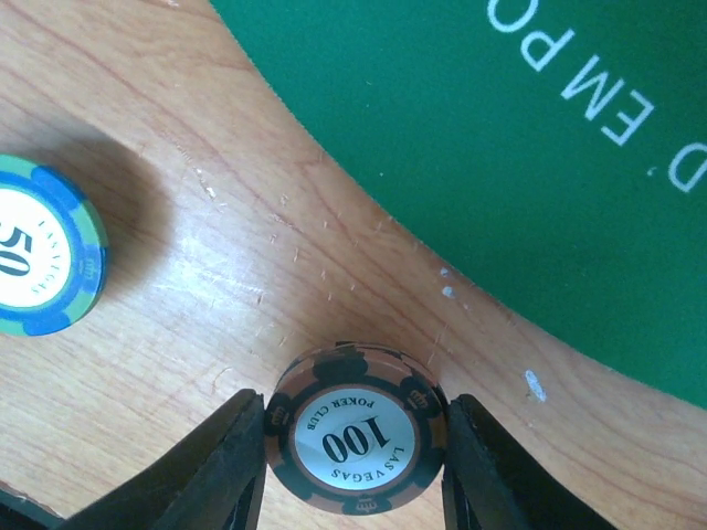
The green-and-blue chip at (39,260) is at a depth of 3.6 inches.
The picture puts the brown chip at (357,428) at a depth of 3.6 inches.
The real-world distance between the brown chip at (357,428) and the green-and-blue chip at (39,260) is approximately 3.0 inches.
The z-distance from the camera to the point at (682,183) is 3.8 inches.
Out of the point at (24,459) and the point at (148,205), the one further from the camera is the point at (24,459).
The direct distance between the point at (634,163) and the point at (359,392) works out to 3.1 inches.
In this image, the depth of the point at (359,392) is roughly 3.5 inches.
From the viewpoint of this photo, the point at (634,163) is 3.8 inches away.
